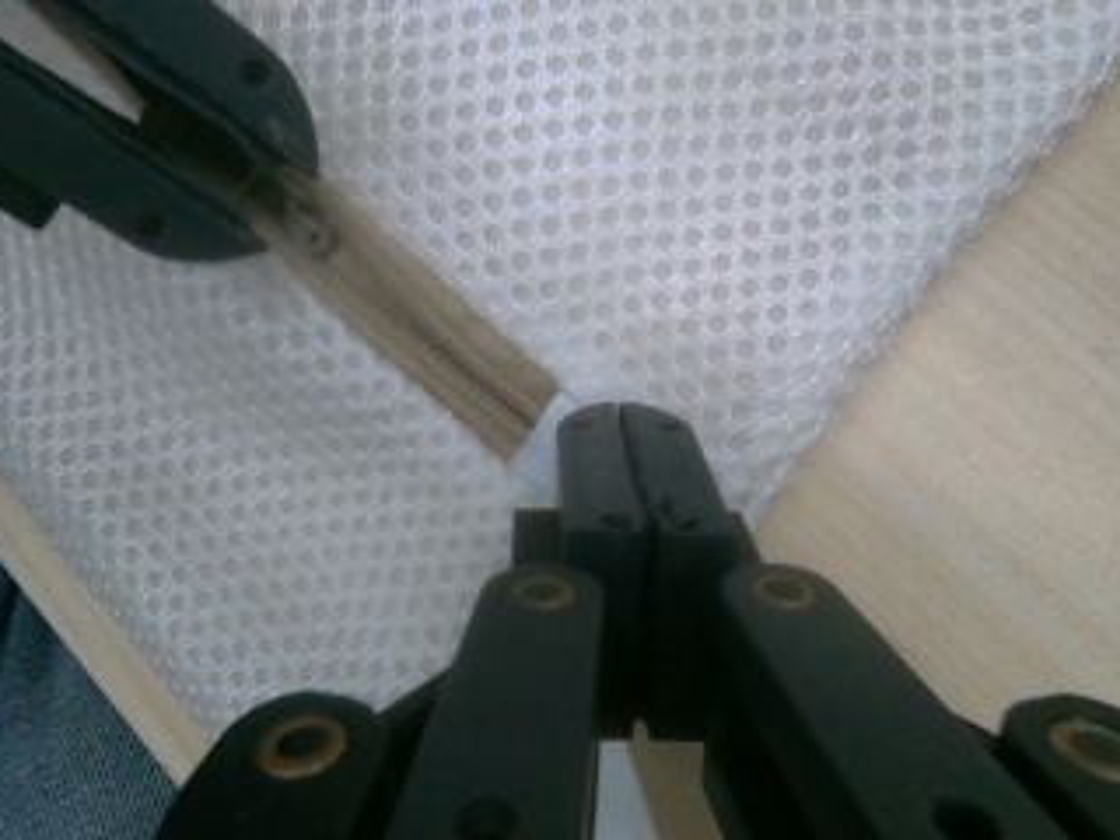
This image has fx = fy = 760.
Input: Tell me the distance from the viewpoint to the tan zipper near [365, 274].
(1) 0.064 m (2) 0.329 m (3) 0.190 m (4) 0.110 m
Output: 4
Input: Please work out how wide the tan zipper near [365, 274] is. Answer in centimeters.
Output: 1.3 cm
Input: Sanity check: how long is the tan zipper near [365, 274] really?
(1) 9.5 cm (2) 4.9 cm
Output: 2
